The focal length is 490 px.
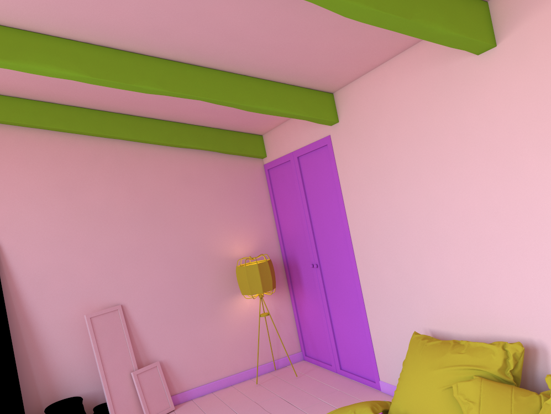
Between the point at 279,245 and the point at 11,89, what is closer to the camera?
the point at 11,89

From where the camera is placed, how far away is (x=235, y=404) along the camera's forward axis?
5.25m

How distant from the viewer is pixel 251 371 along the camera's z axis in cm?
599

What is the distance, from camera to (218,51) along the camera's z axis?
386 centimetres

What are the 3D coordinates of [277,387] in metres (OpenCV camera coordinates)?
(0.03, 2.03, 5.51)

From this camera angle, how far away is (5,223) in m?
5.08

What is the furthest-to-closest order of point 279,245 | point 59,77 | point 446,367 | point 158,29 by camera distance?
point 279,245
point 59,77
point 158,29
point 446,367

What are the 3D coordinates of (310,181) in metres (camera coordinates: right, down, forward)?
(0.39, -0.28, 5.38)

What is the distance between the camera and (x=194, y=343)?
18.9ft

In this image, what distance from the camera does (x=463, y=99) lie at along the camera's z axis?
130 inches

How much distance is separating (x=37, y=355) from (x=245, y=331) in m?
2.31

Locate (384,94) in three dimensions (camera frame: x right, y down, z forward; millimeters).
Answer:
(889, -913, 4018)

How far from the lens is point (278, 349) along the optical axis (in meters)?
6.19

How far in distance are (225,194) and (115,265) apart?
5.07 ft

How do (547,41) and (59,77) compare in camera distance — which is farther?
(59,77)

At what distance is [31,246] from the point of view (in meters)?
5.16

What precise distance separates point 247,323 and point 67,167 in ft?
9.14

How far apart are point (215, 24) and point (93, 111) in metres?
2.57

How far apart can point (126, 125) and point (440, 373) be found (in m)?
4.15

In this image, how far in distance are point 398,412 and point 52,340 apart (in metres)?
3.64

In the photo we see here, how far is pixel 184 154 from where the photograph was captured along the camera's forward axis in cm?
594

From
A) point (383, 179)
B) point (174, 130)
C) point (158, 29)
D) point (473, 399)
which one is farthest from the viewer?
point (174, 130)

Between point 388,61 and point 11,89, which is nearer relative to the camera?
point 388,61
